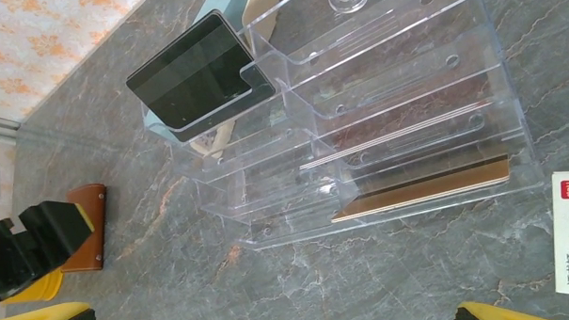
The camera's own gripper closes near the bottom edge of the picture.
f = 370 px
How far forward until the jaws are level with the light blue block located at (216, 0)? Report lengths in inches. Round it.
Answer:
10 inches
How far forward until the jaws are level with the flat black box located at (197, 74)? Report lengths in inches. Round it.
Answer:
6 inches
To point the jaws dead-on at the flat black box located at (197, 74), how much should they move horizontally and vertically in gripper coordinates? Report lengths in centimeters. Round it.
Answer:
left: 4 centimeters, then up: 3 centimeters
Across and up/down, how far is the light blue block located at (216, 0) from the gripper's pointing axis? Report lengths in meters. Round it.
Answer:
left: 0.04 meters, then up: 0.07 meters
